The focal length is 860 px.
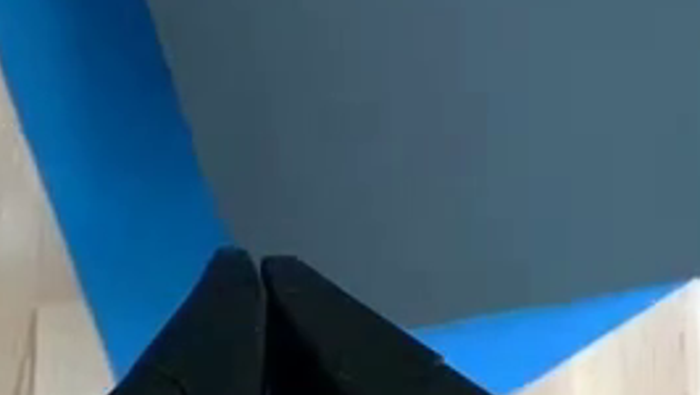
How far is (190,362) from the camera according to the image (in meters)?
0.07

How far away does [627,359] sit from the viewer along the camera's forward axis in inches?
9.26

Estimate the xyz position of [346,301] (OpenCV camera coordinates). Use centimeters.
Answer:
(-0.1, 1.1, 9.1)

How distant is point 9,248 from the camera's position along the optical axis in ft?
0.49

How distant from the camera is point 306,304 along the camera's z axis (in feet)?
0.29

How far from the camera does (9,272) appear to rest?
15.0 cm

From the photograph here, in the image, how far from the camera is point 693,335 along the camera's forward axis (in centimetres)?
24.9

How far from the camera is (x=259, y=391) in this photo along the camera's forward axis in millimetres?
71

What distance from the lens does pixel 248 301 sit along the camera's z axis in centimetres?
8.7

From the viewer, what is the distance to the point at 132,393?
66mm

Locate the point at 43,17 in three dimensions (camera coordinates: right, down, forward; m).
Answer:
(-0.059, -0.035, 0.155)

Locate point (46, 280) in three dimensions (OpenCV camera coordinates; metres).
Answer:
(-0.057, 0.016, 0.153)
